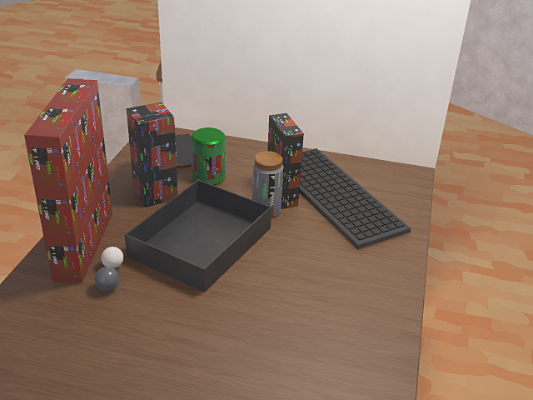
Width of the ball @ column 112, row 257 please. Give it in m. Just the number.
Answer: 0.04
Hey, how wide's the jar @ column 268, row 180? Give it in m. Just the number.
Answer: 0.06
Give me the depth of the jar @ column 268, row 180. Give it in m. Just the number.
Answer: 1.30
distance camera the box @ column 290, row 152
Give it in m. Just the number.
Answer: 1.31
